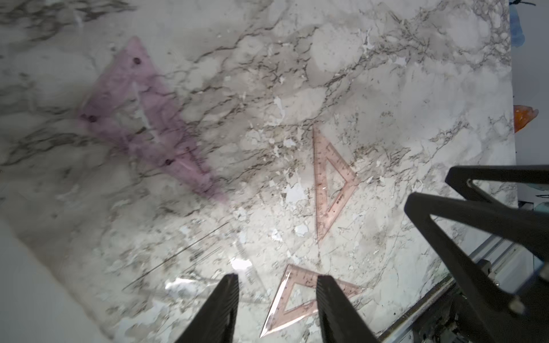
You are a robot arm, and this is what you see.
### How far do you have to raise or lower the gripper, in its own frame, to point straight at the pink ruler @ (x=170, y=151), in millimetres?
Up: 36mm

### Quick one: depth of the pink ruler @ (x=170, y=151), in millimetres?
About 147mm

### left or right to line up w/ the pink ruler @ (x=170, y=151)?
Left

